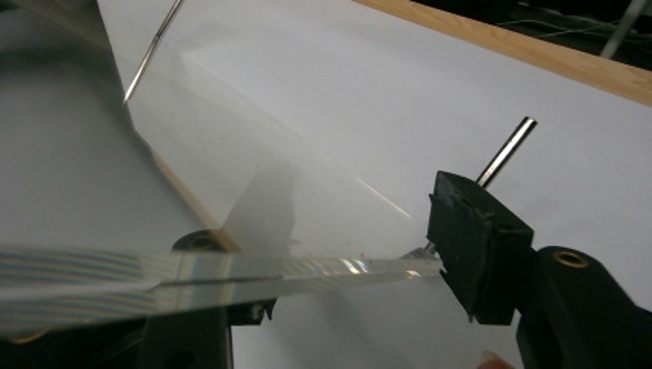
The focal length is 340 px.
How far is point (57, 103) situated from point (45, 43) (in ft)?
0.44

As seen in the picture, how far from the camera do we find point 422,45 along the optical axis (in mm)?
302

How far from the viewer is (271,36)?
329mm

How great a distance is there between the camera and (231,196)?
0.627ft

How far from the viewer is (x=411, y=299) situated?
0.474ft

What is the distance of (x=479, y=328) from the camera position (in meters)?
0.14

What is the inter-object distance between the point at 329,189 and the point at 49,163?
0.612 feet

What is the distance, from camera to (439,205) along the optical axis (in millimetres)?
105

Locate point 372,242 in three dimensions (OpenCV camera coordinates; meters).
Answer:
(0.024, 0.029, 0.167)

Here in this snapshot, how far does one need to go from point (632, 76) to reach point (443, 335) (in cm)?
30.5

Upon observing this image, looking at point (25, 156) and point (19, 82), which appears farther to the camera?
point (19, 82)

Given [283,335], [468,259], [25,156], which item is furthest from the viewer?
[25,156]

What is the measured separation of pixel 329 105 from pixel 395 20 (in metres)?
0.16

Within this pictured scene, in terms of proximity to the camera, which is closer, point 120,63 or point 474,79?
point 474,79

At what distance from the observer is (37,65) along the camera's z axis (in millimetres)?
315

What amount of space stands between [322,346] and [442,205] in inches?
3.04

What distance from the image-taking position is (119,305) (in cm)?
6.3

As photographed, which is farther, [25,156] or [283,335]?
[25,156]

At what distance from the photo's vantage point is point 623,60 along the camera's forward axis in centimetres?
136.6

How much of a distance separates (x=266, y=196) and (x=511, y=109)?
17.8 cm

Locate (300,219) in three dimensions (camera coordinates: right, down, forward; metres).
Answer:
(-0.013, 0.019, 0.178)

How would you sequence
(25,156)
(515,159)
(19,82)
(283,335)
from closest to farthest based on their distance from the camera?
(283,335) → (515,159) → (25,156) → (19,82)

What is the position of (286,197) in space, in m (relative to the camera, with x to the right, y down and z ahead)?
(-0.022, 0.008, 0.189)
